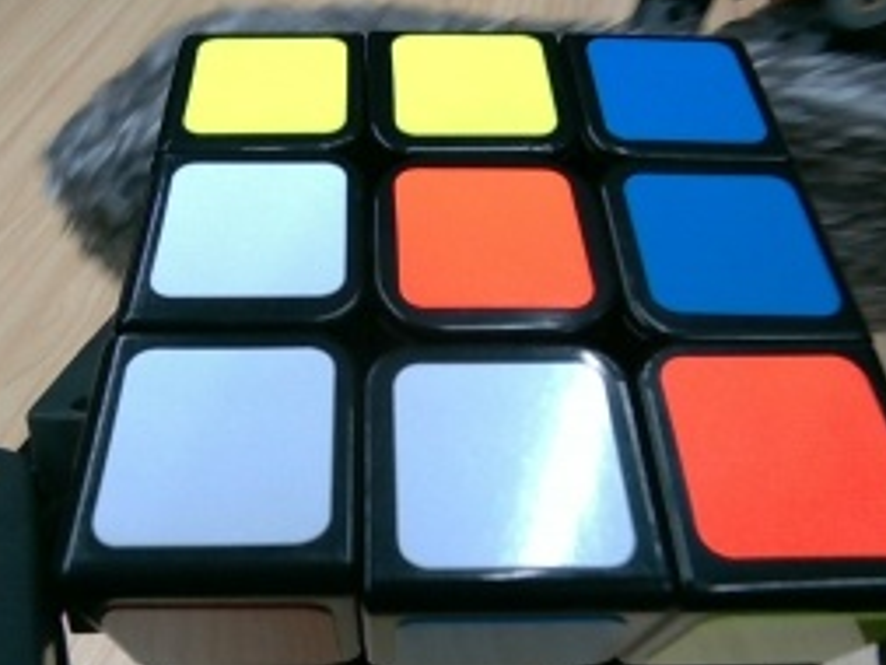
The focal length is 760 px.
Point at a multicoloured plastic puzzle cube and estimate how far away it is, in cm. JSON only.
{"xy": [502, 467], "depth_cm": 6.5}
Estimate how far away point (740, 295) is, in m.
0.07
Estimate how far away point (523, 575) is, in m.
0.06
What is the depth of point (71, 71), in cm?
42.2
